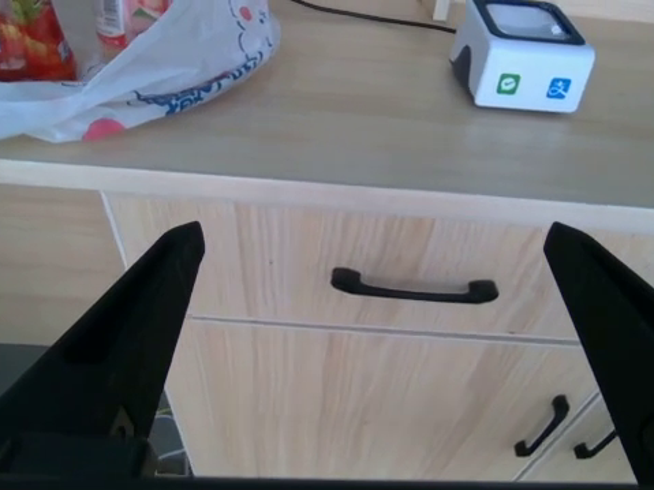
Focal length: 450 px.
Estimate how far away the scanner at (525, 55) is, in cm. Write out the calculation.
Physical size ≈ 12.8 cm
Edges: (451, 49), (594, 61)
Size in pixels = √((594 − 451)² + (61 − 49)²) = 144 px
Distance from the camera = focal length × physical size / size in pixels = 450 × 12.8 / 144 = 40.0 cm
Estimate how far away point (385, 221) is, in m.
0.32
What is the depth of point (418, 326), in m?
0.39
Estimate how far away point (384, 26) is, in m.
0.55
